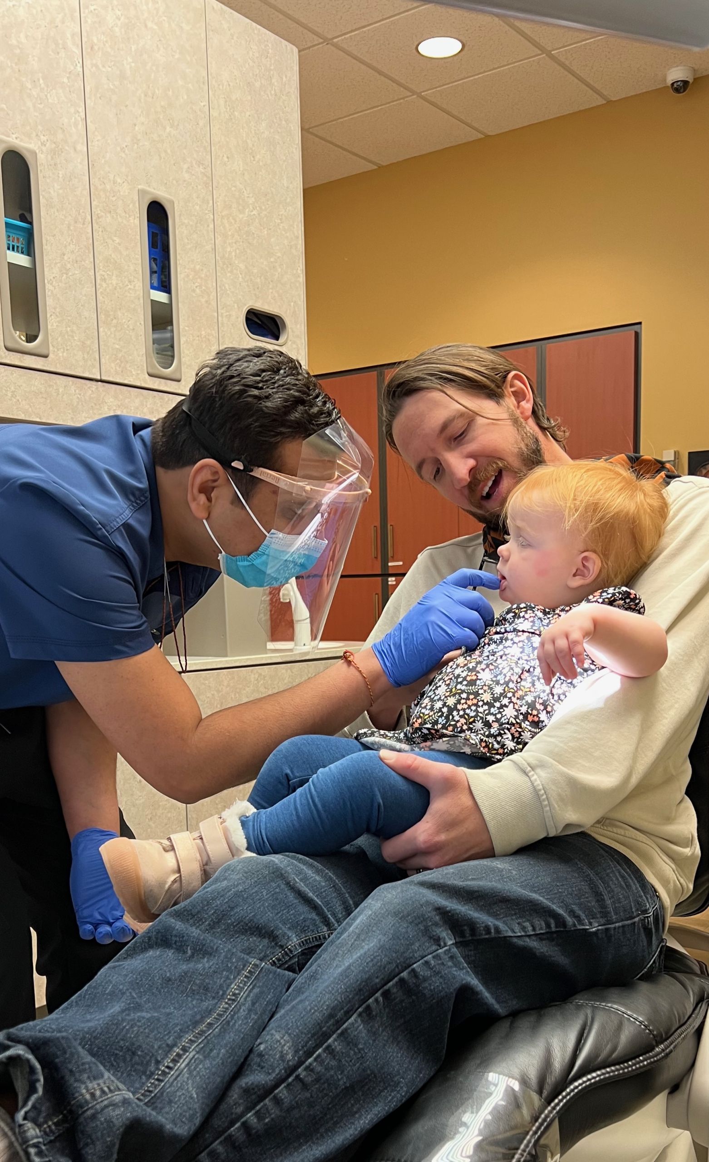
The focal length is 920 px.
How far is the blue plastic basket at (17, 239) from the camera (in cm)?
227.3
